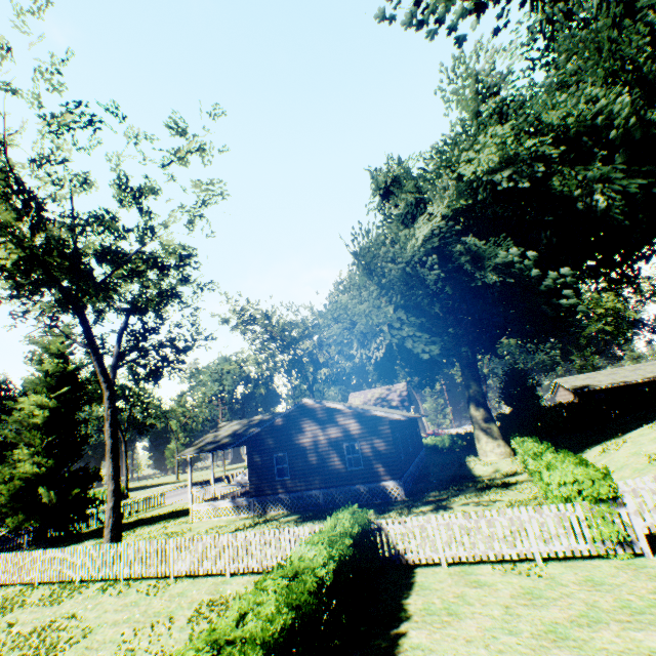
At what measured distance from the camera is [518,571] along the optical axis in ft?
28.3

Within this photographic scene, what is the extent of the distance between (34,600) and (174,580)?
5.93 meters

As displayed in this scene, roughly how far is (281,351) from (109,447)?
96.6ft

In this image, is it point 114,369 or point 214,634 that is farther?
point 114,369

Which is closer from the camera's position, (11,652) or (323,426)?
(11,652)

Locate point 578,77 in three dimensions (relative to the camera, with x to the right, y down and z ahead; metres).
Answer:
(11.92, -11.92, 15.60)

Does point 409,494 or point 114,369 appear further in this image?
point 409,494

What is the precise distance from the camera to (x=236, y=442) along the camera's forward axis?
22641 mm

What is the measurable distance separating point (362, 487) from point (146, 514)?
23.0m

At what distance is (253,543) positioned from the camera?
11688 millimetres

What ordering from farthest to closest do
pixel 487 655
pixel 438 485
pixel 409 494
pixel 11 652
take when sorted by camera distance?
pixel 438 485, pixel 409 494, pixel 11 652, pixel 487 655

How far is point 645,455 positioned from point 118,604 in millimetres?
20975

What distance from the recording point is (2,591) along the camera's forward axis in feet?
47.4

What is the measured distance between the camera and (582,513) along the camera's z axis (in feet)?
29.2

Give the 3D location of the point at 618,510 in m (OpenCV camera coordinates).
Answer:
(7.69, 4.84, 8.68)

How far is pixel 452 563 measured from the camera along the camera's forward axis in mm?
9859

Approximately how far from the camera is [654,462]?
13016 mm

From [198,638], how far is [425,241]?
1955 cm

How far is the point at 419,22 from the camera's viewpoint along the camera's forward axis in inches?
264

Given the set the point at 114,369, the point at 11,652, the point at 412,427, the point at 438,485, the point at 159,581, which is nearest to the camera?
the point at 11,652

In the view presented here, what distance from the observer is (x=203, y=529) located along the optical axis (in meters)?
20.0

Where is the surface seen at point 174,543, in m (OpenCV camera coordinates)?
(-5.94, 8.37, 12.72)

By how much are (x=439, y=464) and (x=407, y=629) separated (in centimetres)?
2532
